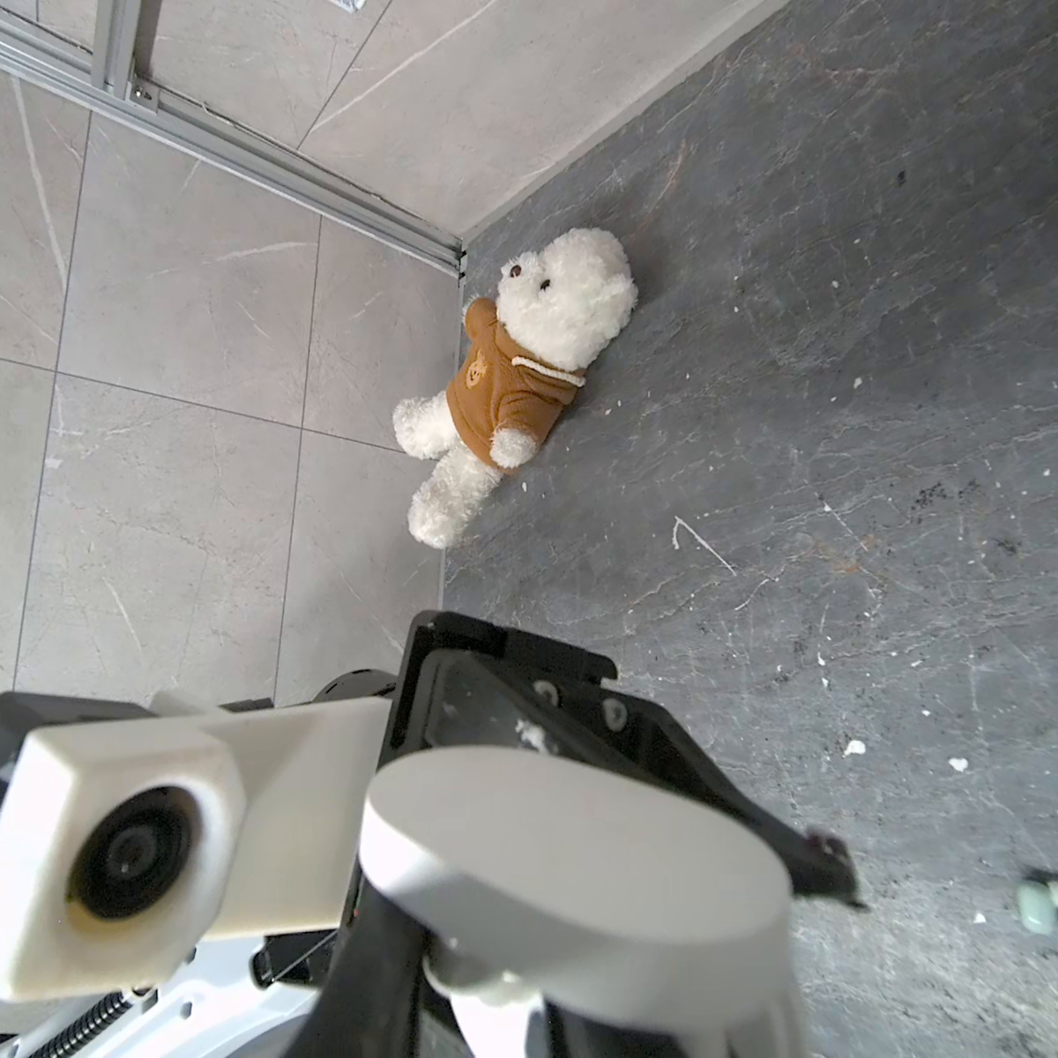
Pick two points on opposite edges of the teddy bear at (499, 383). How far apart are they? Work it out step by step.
Physical span ≈ 30.2 cm
Edges: (409, 509), (608, 233)
Apparent span = √((608 - 409)² + (509 - 233)²) = 340 px
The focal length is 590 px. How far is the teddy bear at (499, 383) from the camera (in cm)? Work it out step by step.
Distance = focal length × physical span / apparent span = 590 × 30.2 / 340 = 52.4 cm
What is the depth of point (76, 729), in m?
0.095
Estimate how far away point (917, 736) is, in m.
0.340
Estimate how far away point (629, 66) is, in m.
0.564
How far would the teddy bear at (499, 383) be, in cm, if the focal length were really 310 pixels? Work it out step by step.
Distance = focal length × physical span / apparent span = 310 × 30.2 / 340 = 27.5 cm
